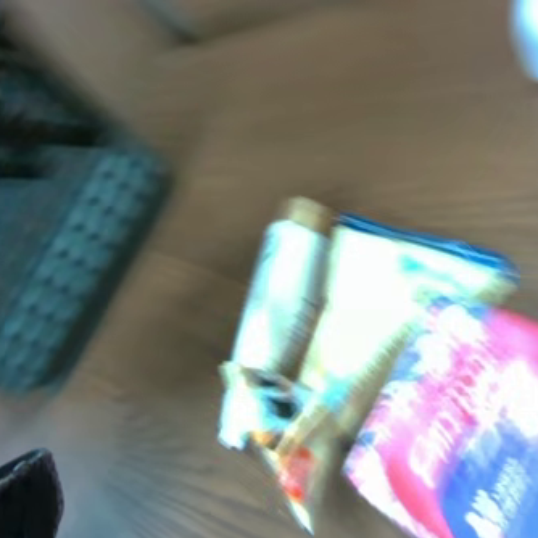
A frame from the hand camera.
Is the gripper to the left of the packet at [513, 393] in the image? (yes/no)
Yes
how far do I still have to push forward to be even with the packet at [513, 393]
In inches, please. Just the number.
5.6
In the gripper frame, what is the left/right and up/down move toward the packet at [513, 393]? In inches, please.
right 3.9 and down 3.3
